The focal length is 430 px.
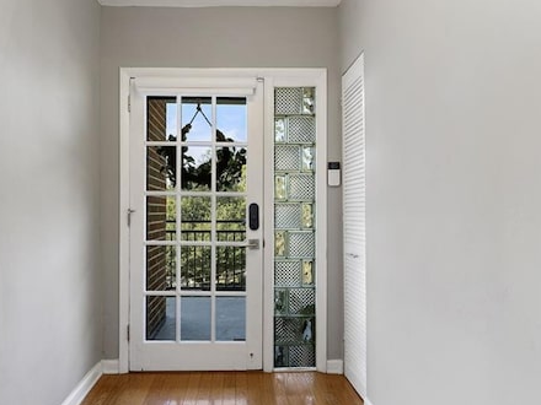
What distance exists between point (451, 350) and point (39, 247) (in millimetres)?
1775

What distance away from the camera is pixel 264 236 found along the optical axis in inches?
118

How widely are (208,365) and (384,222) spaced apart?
1640 mm

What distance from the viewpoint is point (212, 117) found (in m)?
3.02

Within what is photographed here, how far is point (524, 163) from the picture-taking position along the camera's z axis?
3.71ft

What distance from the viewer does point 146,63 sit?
2.92 metres

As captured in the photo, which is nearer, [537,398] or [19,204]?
[537,398]

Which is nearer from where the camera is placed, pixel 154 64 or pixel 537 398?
pixel 537 398

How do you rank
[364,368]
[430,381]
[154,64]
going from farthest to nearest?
1. [154,64]
2. [364,368]
3. [430,381]

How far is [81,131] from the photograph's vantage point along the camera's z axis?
2536mm

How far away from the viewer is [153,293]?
293cm

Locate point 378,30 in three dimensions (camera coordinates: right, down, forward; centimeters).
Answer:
(54, -88, 225)

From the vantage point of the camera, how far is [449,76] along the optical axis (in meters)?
1.52

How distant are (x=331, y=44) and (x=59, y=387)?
2713mm

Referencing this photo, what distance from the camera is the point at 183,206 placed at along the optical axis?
299 centimetres

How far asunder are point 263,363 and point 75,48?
2359mm

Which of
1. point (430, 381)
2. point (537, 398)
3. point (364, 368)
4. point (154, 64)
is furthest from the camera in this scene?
point (154, 64)

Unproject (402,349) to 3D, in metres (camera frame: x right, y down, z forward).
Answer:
(0.57, 0.64, 1.89)

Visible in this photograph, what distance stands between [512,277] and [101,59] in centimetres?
277

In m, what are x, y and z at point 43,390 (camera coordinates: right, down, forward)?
(-1.08, 0.90, 1.94)

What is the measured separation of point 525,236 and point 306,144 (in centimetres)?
202

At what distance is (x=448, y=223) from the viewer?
1.51 meters

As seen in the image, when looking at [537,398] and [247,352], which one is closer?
[537,398]
